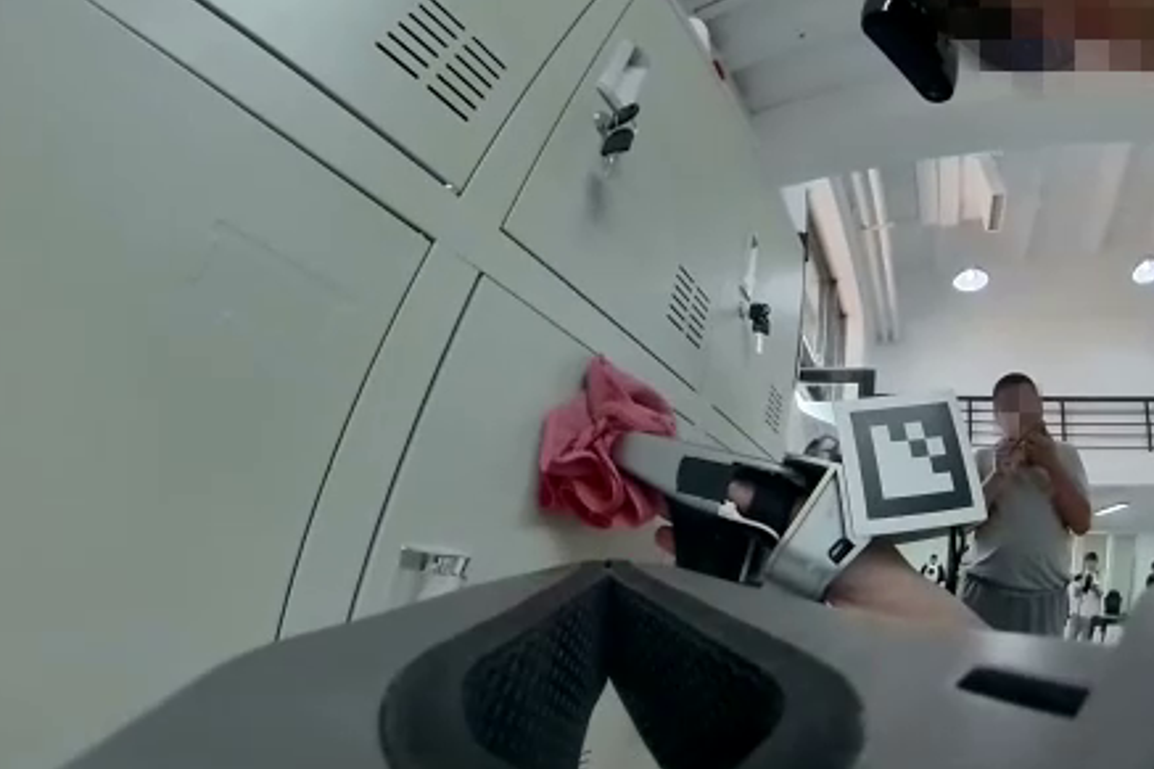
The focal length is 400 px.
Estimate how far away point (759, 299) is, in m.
0.538
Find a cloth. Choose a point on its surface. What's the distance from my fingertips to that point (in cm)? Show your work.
Where the fingertips would meet: at (623, 555), depth ≈ 11.0 cm
Cloth: at (598, 450), depth ≈ 24.0 cm
Ahead = object depth − fingertip depth = 24.0 − 11.0 = 13.0 cm
Right of the fingertips ≈ -0.7 cm
Down from the fingertips ≈ -0.6 cm
Straight-line distance = √(ahead² + right² + down²) = √(13.0² + (-0.7)² + (-0.6)²) = 13.0 cm
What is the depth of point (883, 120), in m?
1.122
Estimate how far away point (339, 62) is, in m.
0.146
